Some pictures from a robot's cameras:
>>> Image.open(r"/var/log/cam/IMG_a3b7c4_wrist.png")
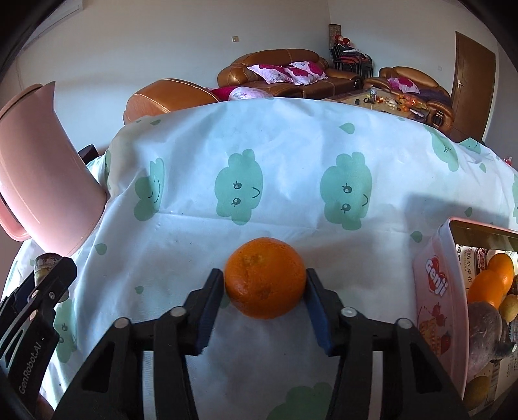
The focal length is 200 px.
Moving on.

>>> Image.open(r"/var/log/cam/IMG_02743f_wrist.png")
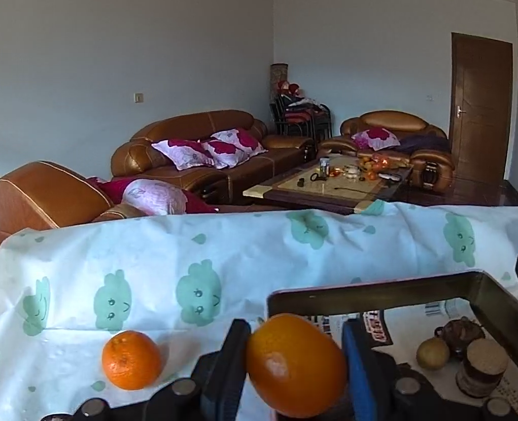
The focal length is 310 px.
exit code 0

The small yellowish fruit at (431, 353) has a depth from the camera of 18 cm.
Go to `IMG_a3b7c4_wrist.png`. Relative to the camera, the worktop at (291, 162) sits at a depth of 16 cm.
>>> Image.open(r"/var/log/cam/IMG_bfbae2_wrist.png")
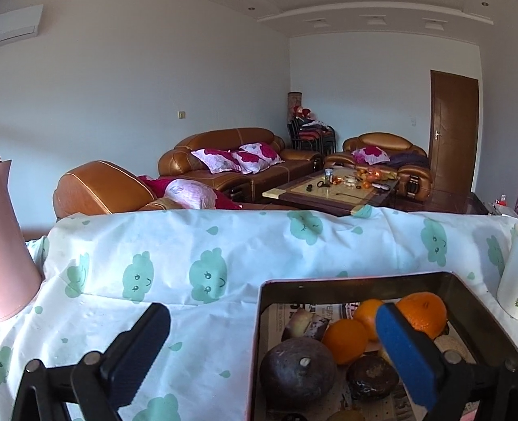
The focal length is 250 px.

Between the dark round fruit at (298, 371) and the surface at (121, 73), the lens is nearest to the dark round fruit at (298, 371).
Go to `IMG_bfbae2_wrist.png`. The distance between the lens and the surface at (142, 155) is 238 cm.
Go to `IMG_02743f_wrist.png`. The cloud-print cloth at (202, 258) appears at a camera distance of 29 cm.
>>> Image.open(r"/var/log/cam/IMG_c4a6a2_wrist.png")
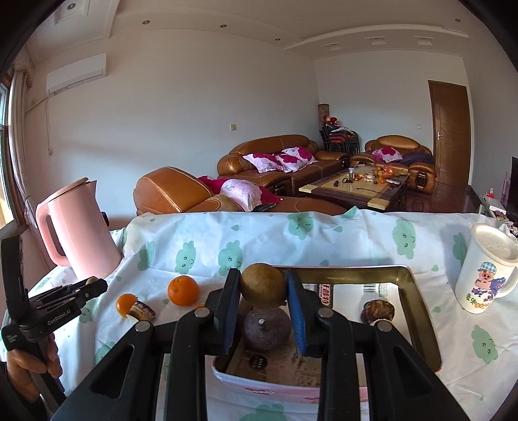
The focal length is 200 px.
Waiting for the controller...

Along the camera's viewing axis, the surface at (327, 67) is 338 cm out.
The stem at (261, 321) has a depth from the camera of 16 cm.
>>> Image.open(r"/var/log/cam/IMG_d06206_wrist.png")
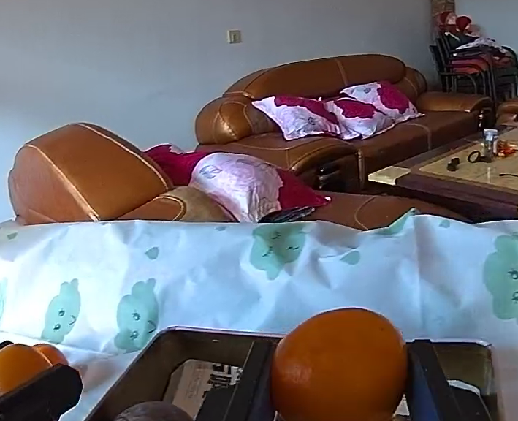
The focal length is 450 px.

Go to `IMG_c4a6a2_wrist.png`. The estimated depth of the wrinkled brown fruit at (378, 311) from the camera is 17 cm.
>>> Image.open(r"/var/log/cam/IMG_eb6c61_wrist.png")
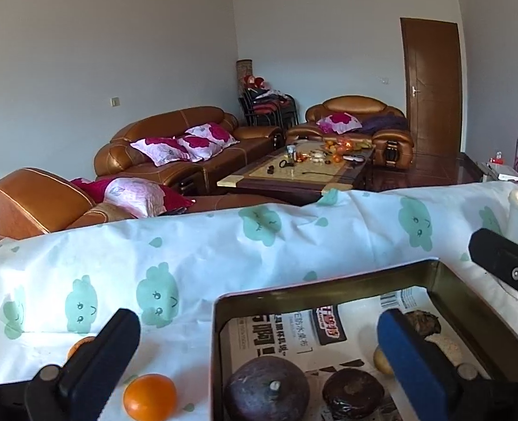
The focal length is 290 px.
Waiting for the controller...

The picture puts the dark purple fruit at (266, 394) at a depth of 13 cm.
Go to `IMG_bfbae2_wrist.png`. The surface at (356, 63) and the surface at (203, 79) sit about 270 cm from each other.
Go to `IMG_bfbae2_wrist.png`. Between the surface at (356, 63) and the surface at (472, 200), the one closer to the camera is the surface at (472, 200).
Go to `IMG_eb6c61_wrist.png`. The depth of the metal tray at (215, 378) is 15 cm.
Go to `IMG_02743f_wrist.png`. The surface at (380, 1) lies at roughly 345 cm from the camera.
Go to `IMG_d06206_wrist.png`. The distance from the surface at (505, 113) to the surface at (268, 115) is 191 cm.
